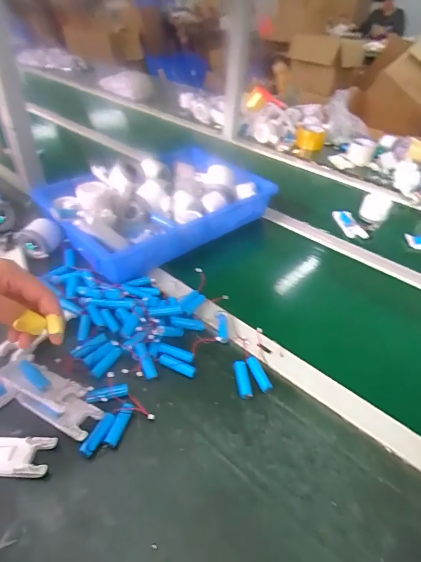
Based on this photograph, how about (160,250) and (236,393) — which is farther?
(160,250)

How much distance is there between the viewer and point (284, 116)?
1160 mm

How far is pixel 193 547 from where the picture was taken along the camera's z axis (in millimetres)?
326

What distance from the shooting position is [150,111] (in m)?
1.417

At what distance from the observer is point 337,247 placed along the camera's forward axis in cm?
73.4

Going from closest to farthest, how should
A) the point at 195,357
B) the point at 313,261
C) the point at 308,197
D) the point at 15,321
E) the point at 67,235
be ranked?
the point at 15,321 < the point at 195,357 < the point at 67,235 < the point at 313,261 < the point at 308,197

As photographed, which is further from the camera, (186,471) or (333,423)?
(333,423)

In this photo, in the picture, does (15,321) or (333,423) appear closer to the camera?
(15,321)

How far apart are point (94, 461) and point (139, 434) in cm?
5.4

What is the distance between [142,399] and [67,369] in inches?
4.37

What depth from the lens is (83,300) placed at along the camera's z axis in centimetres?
54.2

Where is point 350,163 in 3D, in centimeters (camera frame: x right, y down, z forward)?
(42.6, -35.6, 106.5)

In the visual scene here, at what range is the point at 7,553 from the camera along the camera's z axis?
0.314 meters

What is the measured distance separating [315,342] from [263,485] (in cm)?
45.6

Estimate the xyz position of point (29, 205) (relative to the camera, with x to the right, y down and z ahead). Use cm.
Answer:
(-39.8, -16.5, 77.0)

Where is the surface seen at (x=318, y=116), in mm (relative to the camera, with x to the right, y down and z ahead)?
(378, -574, 1223)

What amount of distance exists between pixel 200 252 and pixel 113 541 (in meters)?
0.588

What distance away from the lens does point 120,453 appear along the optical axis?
38.7cm

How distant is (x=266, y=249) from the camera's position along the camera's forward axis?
0.785 m

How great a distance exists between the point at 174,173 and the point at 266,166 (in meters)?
0.446

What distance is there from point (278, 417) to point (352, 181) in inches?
30.54

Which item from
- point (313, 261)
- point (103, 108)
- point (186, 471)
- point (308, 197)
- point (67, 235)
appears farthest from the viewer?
point (103, 108)

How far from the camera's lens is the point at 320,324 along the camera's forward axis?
0.763 m
